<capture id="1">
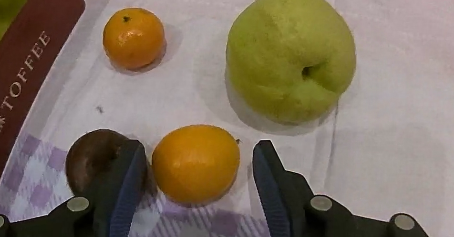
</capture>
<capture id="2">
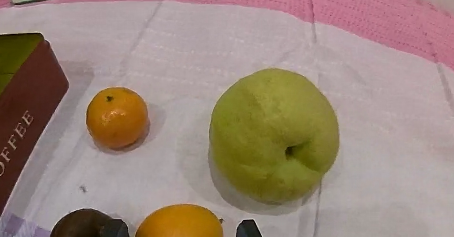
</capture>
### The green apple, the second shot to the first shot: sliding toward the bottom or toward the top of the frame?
toward the top

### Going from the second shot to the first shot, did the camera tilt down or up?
down

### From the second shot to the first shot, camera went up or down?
down

